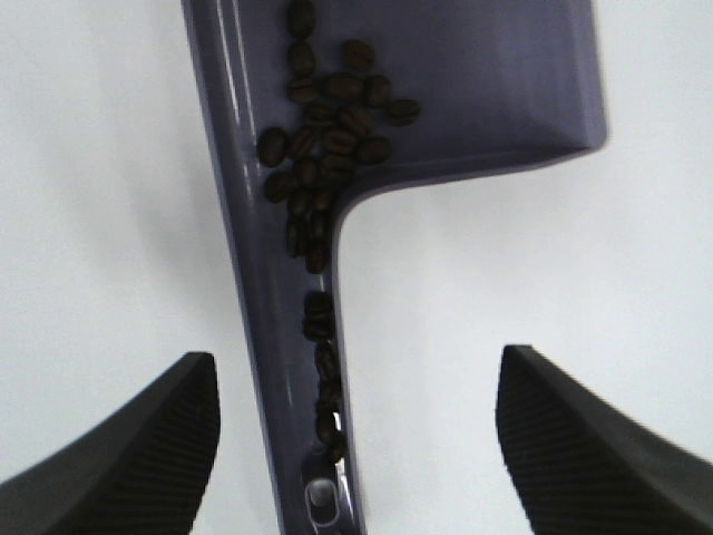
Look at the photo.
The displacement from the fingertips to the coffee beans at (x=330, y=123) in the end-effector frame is 0.7cm to the left, 4.3cm up and 9.5cm forward.
